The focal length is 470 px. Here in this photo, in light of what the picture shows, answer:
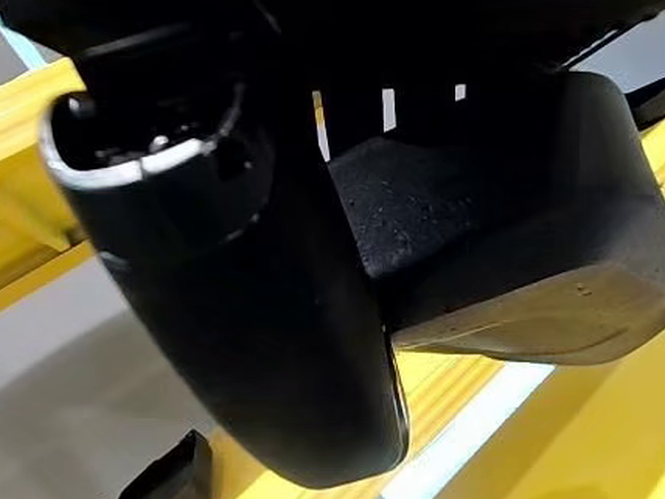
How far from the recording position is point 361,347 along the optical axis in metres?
0.080

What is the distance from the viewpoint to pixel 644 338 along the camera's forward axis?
3.88 inches

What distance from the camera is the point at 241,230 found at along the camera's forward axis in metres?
0.064

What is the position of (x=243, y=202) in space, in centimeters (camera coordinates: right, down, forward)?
(-1.1, -0.6, 6.3)

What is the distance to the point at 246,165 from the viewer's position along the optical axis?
6.2cm

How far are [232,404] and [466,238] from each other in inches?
1.91

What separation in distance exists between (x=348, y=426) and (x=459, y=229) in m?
0.041

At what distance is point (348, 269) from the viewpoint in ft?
0.248

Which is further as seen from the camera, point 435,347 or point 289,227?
point 435,347

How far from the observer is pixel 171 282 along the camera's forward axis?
66mm

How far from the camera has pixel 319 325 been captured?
7.3 cm

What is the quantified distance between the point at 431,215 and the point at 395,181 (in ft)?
0.034

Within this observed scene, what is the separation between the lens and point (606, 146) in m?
0.079

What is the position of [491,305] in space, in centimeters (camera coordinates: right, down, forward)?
(2.8, 1.0, 8.0)

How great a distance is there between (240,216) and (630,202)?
0.066 m

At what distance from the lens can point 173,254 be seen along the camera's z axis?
0.208 feet

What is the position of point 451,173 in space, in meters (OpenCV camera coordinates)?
(0.022, -0.014, 0.084)

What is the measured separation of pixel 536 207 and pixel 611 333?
0.039m
